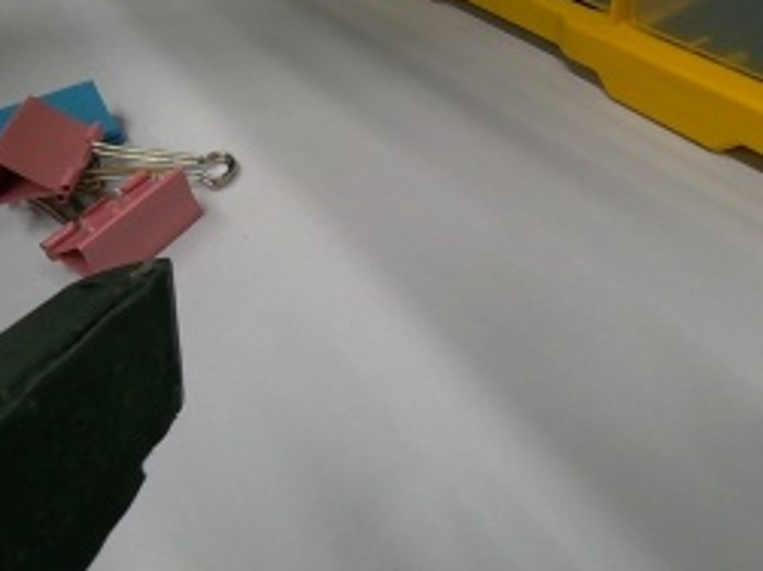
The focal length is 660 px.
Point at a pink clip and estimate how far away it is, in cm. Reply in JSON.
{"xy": [129, 226], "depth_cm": 20.4}
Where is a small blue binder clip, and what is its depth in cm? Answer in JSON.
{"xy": [77, 101], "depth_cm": 25.4}
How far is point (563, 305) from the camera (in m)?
0.185
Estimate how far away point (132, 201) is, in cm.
20.5
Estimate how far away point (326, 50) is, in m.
0.306
